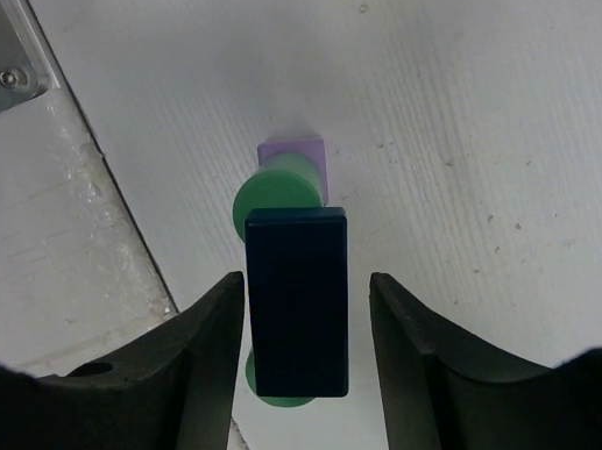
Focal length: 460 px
With y measured downward from the top of the image, whose center has the lower y number, the dark blue rectangular block located at column 296, row 247 or the pale purple block located at column 311, row 144?
the pale purple block
Consider two claims. First: the pale purple block located at column 311, row 144 is farther from the lens than the dark blue rectangular block located at column 296, row 247. Second: the dark blue rectangular block located at column 296, row 247 is farther from the lens than the pale purple block located at column 311, row 144. Which one is correct, the first claim or the second claim?
the first claim
